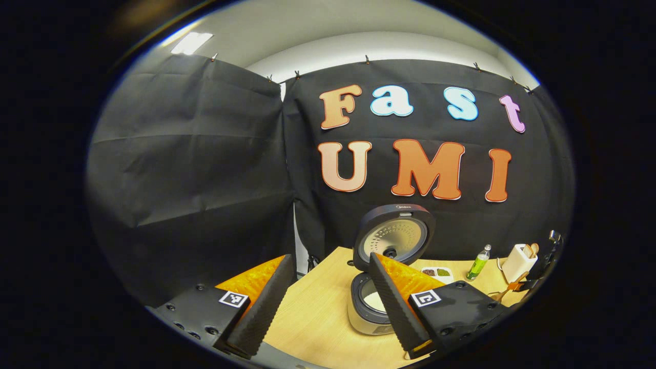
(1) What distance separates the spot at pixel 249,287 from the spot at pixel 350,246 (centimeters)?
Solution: 101.6 centimetres.
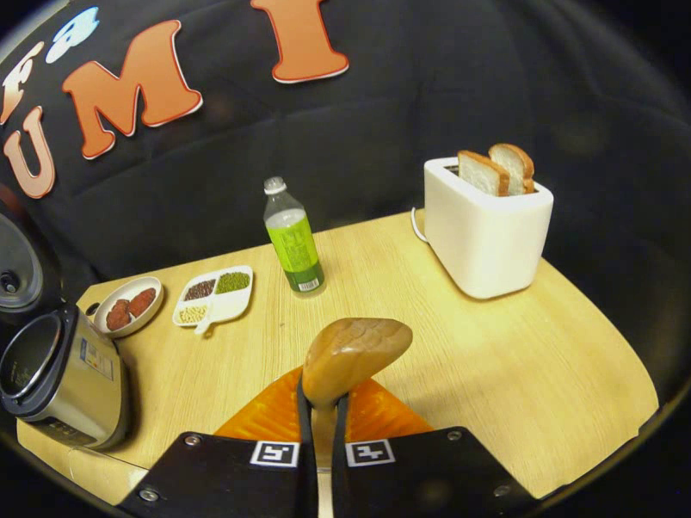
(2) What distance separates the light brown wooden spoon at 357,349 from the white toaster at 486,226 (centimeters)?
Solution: 24.9 centimetres.
